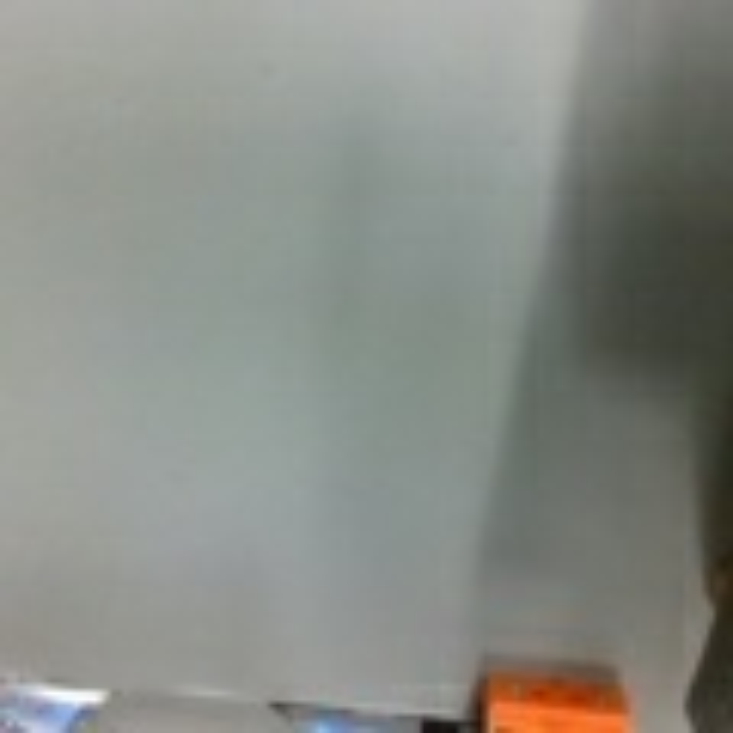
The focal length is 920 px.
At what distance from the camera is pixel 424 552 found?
35.6 centimetres

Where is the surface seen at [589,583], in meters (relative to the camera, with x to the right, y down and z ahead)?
(0.075, 0.073, 0.361)

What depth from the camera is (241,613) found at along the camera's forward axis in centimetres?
36.8

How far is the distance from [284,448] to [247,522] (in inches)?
1.40

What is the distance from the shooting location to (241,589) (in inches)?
14.33

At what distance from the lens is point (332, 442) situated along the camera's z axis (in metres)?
0.335

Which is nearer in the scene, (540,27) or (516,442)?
(540,27)

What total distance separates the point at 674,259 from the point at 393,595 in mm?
165

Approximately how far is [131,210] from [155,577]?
0.145 meters

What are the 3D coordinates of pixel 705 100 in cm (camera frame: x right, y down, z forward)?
(9.6, -9.2, 29.1)

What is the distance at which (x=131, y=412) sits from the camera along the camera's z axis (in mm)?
331

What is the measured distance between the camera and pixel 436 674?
0.380 meters

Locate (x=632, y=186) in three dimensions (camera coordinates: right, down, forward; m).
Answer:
(0.076, -0.067, 0.299)

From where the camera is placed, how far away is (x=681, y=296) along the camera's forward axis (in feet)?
1.023

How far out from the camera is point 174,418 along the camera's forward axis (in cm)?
33.2

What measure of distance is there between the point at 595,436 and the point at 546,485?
0.085ft

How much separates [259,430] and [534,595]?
126 mm

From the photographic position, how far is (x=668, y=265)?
30.8 centimetres

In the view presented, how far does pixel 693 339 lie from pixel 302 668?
201 mm

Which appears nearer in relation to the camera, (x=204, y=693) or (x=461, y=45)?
(x=461, y=45)
